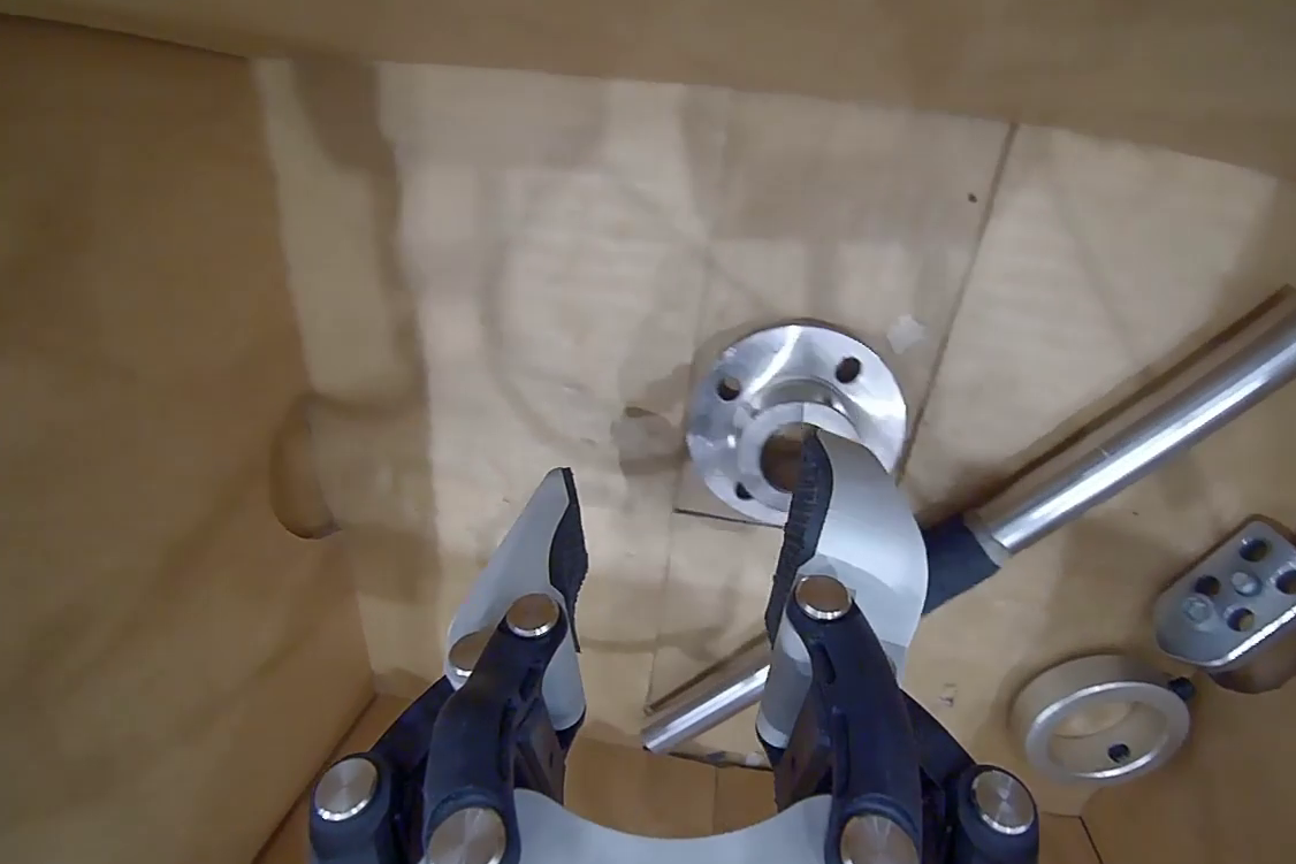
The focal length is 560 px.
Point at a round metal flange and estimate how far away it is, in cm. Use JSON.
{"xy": [785, 351], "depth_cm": 14.2}
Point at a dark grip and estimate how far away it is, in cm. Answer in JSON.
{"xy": [962, 563], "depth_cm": 15.2}
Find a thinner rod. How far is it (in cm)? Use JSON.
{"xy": [699, 715], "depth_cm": 19.8}
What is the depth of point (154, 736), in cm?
13.6
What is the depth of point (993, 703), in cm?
18.7
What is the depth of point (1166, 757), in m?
0.173
